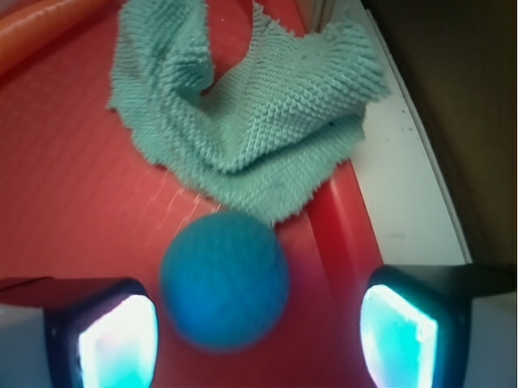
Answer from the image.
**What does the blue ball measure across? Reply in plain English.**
About 3.8 cm across.

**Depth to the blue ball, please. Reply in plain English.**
Roughly 7.0 cm from the viewpoint.

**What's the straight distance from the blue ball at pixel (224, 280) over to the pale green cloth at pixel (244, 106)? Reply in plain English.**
About 5.9 cm, straight-line.

